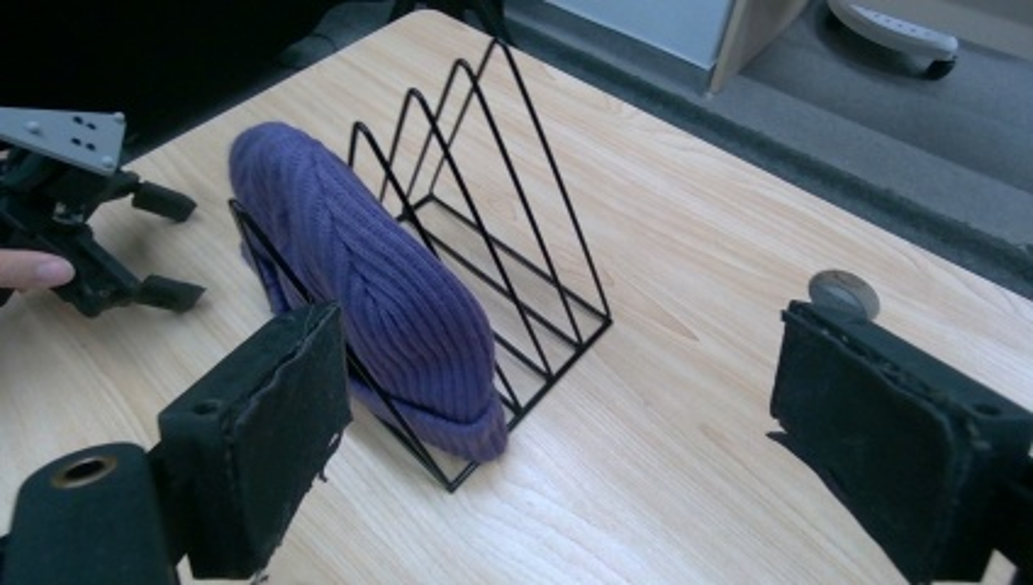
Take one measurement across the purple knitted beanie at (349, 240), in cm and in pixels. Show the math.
Physical size ≈ 20.4 cm
Edges: (261, 125), (505, 445)
Size in the image = sqrt((505 - 261)^2 + (445 - 125)^2) = 402 px
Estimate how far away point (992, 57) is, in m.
1.53
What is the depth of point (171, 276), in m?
0.41
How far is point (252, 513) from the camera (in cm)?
6.4
